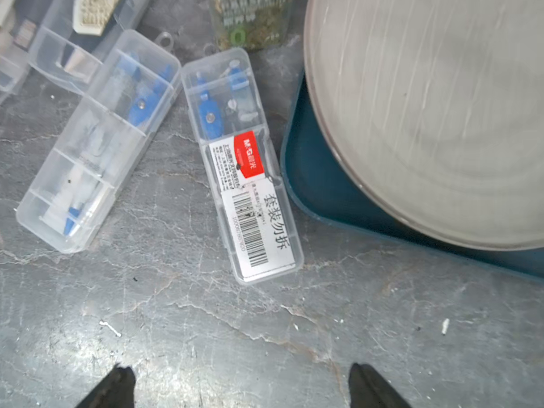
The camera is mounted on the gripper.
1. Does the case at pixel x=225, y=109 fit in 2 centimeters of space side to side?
no
